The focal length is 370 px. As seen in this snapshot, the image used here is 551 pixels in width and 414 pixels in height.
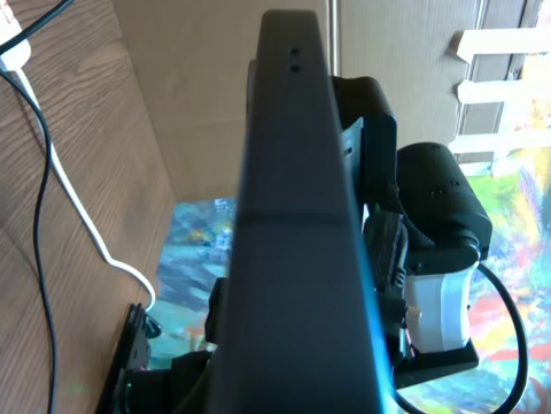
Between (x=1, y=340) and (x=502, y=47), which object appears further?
(x=502, y=47)

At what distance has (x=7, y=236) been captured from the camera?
37.0 cm

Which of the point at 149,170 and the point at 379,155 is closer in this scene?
the point at 379,155

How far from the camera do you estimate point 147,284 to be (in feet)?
2.287

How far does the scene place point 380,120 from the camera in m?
0.199

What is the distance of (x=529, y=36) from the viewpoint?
81.2 cm

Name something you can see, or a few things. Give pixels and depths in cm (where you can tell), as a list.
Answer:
- thick white cord [72, 198]
- cardboard wall [169, 104]: 85.0 cm
- black cable [36, 240]
- phone [294, 207]

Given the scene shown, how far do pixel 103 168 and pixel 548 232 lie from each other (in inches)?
50.53

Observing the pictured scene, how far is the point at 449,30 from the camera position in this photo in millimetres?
793

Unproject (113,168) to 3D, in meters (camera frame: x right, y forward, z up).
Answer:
(-0.281, 0.633, 0.066)

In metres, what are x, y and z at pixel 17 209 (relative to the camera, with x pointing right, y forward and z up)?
(-0.279, 0.390, -0.003)

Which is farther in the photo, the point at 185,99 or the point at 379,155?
the point at 185,99

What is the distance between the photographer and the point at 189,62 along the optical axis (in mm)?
798

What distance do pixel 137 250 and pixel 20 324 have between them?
12.93 inches

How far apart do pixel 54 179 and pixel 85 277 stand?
140 millimetres

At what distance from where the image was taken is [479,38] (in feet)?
2.645

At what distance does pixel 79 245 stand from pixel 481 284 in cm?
128.8

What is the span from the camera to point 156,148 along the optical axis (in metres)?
0.877
